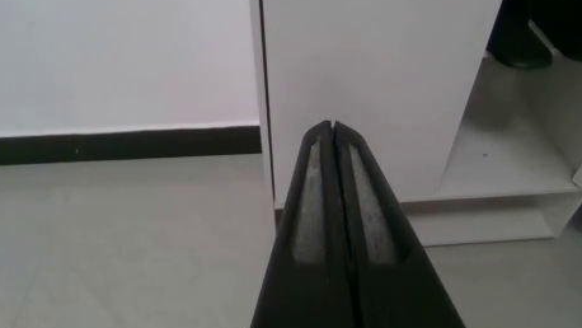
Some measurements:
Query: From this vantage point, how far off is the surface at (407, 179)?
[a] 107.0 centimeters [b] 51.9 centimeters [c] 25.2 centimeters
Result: [b]
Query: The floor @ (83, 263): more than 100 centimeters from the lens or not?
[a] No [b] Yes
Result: [a]
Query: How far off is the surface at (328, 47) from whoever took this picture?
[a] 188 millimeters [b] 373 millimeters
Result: [b]
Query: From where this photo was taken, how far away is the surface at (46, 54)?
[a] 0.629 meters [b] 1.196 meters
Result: [a]
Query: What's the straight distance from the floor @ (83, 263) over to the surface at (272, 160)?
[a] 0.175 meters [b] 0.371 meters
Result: [b]
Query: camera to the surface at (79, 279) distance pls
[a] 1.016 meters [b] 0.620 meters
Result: [b]
